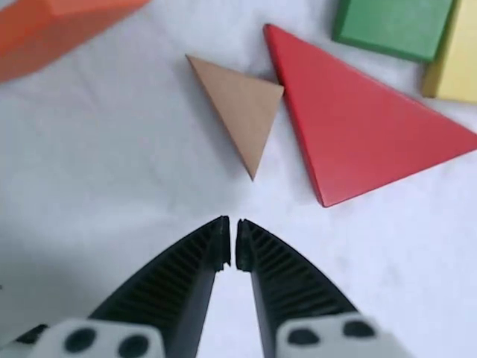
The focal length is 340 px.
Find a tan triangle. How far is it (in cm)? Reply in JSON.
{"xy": [240, 111], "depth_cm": 11.5}
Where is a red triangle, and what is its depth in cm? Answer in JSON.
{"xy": [358, 127], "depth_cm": 12.2}
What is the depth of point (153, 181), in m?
0.13
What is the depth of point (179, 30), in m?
0.12
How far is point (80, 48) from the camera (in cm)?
11.3
